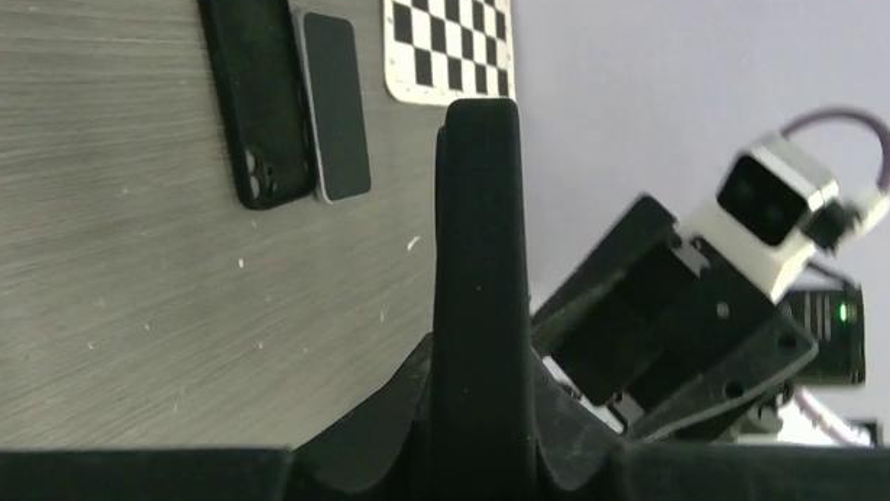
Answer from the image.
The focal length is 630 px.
Q1. How big is the phone along its longest side, in centimetres? Just the number.
A1. 14.4

